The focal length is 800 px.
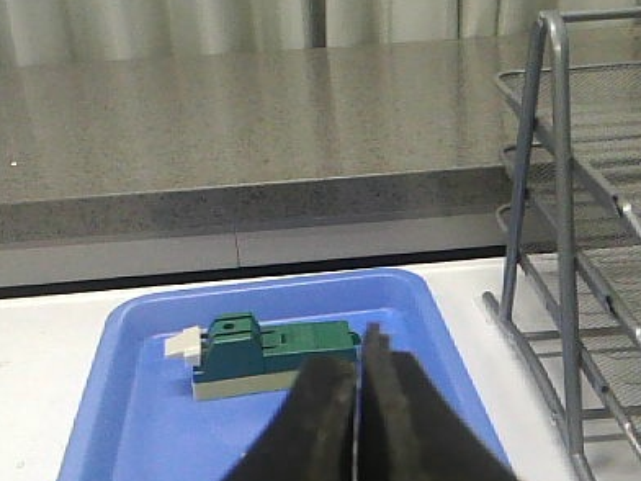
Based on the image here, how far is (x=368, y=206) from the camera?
74.3 cm

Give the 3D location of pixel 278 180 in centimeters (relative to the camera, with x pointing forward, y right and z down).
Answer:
(73.3, -3.8, -5.5)

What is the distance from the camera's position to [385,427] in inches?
3.57

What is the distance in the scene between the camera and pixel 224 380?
58.3 cm

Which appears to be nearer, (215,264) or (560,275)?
(560,275)

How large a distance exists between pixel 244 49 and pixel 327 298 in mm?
729

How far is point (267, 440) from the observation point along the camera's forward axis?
0.296 ft

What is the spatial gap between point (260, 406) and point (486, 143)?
0.37 meters

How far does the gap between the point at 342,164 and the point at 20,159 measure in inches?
13.34

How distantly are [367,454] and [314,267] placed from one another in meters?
0.67

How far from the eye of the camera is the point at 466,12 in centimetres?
128.2

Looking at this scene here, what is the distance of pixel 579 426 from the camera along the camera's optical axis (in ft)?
1.58

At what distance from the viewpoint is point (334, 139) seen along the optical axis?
836 mm

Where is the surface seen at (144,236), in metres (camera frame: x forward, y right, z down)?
(0.748, -0.162, -0.004)

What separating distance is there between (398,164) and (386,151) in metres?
0.04

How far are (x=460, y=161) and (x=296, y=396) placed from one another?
66.6cm

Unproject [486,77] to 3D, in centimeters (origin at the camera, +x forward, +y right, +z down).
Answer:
(103.5, 21.7, -21.3)

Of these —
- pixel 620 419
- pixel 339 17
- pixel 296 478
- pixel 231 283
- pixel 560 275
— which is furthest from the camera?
pixel 339 17

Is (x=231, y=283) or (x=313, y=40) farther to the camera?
(x=313, y=40)

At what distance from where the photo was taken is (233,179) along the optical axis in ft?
2.44

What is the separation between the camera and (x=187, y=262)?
30.10 inches

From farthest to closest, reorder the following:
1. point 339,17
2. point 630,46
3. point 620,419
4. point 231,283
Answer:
point 339,17 → point 630,46 → point 231,283 → point 620,419
